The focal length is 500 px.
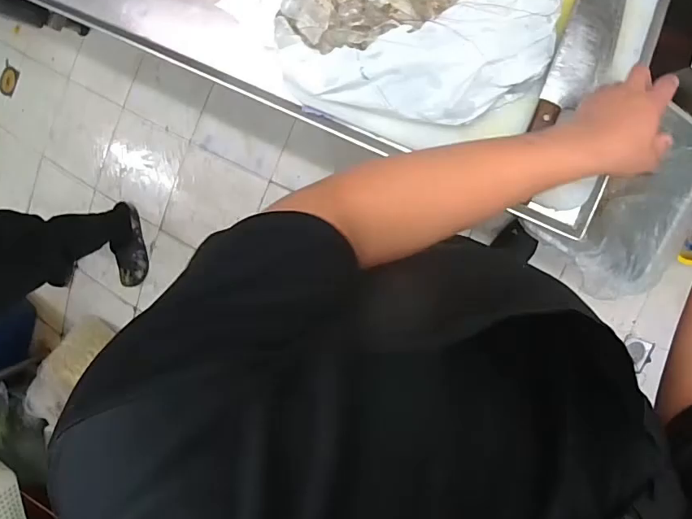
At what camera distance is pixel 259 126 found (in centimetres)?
145.9

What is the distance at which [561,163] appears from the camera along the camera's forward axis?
37.9 cm

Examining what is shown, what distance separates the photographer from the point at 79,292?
1.659 m

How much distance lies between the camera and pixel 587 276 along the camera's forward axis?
2.945ft

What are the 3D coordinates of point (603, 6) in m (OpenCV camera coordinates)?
(0.298, -0.290, 0.473)

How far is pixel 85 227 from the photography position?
1.335 metres

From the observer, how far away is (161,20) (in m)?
0.606

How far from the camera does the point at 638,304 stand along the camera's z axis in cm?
132.9

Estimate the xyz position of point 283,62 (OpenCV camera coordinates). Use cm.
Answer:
(-7.5, -21.8, 53.0)

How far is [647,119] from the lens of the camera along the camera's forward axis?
38.4 cm

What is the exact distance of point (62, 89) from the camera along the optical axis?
157.3 centimetres
